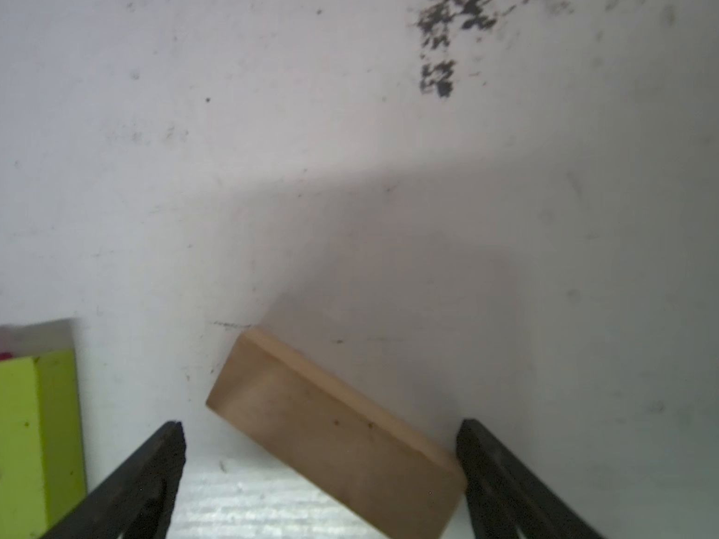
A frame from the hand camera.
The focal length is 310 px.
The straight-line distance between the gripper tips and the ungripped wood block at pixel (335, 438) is 7 millimetres.
